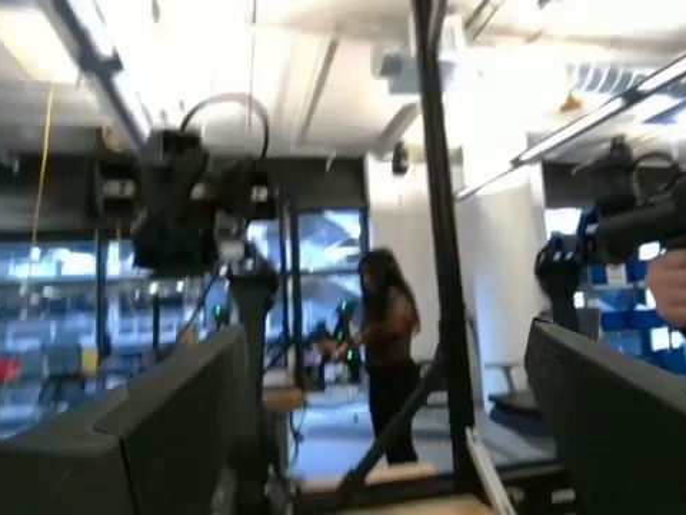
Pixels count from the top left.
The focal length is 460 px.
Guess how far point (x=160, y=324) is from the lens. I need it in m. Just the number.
3.932

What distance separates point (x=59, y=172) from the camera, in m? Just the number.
4.574

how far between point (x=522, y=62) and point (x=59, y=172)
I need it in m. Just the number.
4.358

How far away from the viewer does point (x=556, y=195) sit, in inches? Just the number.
202.1

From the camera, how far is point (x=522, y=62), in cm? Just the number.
346.9

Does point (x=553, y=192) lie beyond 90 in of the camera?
Yes.

